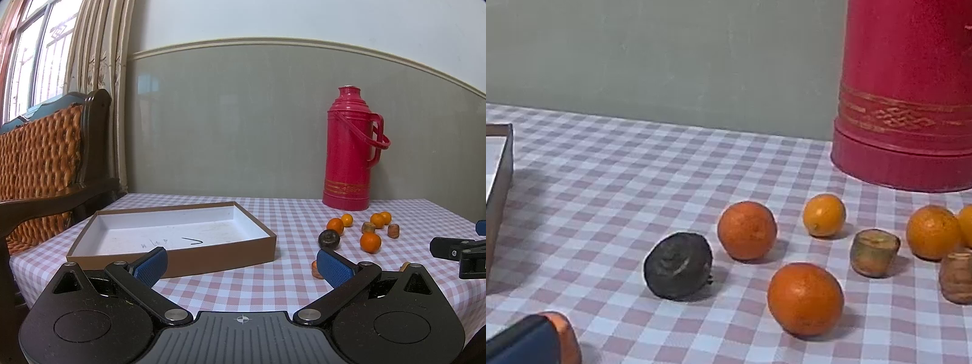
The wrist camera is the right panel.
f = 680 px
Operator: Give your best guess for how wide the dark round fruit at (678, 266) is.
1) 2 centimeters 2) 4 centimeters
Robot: 2
